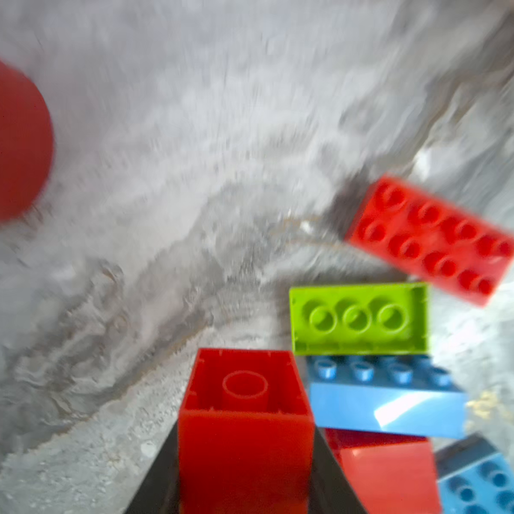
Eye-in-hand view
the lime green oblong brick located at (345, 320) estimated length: 6cm
